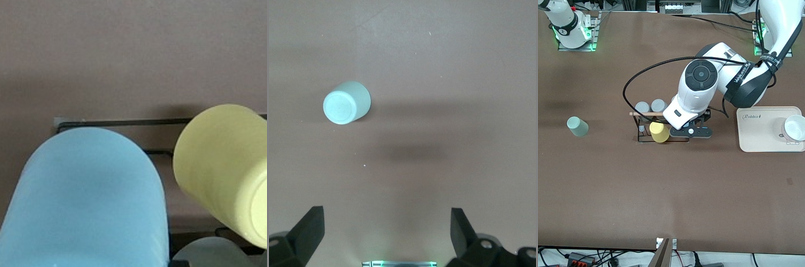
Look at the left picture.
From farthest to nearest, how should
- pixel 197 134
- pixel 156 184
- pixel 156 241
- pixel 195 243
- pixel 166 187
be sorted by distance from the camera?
pixel 166 187 → pixel 195 243 → pixel 197 134 → pixel 156 184 → pixel 156 241

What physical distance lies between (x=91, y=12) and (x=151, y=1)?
0.051 m

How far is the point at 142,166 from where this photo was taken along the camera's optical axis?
0.609 ft

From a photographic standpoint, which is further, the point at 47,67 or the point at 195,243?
the point at 47,67

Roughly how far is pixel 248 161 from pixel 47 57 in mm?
200

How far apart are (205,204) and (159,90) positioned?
0.137 metres

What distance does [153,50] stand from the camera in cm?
37.9

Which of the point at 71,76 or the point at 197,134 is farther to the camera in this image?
the point at 71,76

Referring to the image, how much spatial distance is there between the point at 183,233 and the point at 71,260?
0.313 m

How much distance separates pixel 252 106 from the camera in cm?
40.2

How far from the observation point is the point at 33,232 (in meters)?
0.134

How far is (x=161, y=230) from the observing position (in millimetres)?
160

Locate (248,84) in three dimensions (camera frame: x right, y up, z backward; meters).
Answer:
(0.101, 0.043, -0.397)

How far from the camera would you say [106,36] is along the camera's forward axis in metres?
0.371

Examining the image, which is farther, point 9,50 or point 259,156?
point 9,50

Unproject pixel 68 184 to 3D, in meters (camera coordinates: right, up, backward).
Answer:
(-0.023, -0.018, -0.157)

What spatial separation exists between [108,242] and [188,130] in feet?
0.620

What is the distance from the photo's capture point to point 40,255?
0.123 m

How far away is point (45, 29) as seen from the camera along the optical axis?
363mm

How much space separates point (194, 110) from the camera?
0.396 metres

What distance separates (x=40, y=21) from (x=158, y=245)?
263 millimetres

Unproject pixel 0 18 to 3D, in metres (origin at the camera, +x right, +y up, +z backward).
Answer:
(-0.109, 0.095, -0.357)

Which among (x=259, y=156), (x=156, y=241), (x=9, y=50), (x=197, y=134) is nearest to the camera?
(x=156, y=241)
